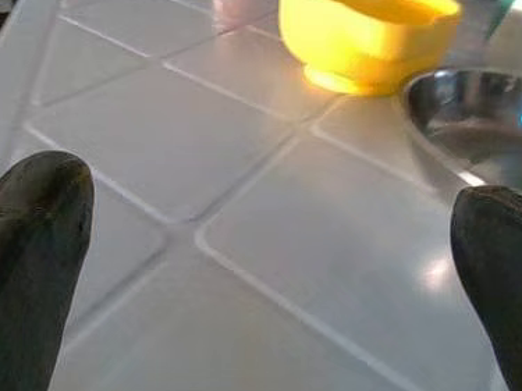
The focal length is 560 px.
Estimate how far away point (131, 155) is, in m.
0.25
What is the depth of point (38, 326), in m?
0.07
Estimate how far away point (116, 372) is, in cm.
15.0
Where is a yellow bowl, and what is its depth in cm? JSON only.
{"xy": [365, 27], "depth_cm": 28.5}
